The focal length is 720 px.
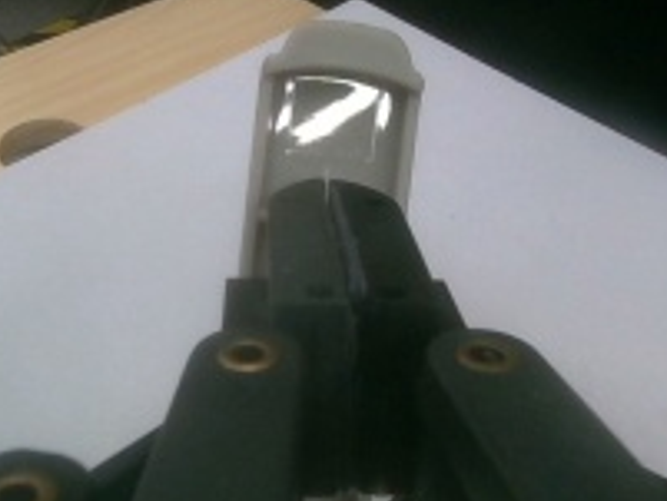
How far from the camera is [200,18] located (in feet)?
1.589

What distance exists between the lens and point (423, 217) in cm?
36.0

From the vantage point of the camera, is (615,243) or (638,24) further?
(638,24)

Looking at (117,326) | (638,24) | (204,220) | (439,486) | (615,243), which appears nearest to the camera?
(439,486)

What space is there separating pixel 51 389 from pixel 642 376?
0.790 ft

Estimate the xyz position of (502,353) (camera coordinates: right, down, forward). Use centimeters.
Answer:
(1.7, 1.0, 7.6)

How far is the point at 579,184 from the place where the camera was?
407mm

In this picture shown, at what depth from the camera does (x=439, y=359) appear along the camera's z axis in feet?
0.247

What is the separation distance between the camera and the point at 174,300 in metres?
0.291

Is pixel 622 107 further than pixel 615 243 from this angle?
Yes

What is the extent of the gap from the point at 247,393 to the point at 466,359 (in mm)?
23

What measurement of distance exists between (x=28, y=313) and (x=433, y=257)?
18.0 centimetres

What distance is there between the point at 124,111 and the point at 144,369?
0.157 metres

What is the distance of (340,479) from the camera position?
3.24 inches

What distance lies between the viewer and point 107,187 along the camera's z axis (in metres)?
0.325

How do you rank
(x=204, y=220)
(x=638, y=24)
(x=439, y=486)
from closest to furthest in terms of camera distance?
(x=439, y=486), (x=204, y=220), (x=638, y=24)

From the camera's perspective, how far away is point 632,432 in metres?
0.302

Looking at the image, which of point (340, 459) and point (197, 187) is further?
point (197, 187)

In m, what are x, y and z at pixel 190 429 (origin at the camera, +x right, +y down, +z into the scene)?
(-0.012, 0.015, 0.063)

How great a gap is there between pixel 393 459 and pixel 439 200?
29.3cm

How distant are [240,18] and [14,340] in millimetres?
311

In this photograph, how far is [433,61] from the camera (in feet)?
1.524

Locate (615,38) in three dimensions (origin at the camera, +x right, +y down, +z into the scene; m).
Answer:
(0.299, -0.228, 0.789)
